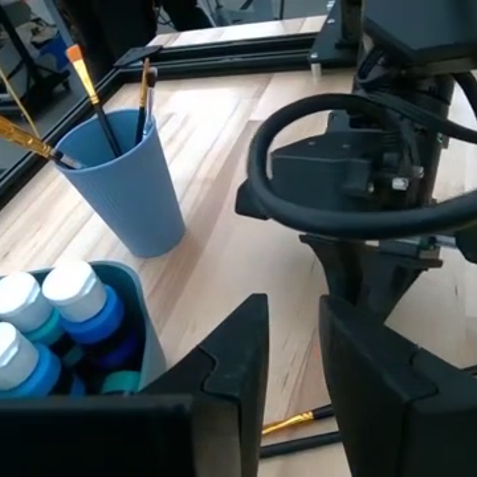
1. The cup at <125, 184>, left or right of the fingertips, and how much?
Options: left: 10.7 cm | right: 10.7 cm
left: 10.7 cm
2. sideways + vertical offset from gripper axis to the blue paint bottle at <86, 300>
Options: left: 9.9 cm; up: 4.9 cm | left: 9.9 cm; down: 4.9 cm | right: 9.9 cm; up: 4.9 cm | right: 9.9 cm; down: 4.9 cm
left: 9.9 cm; down: 4.9 cm
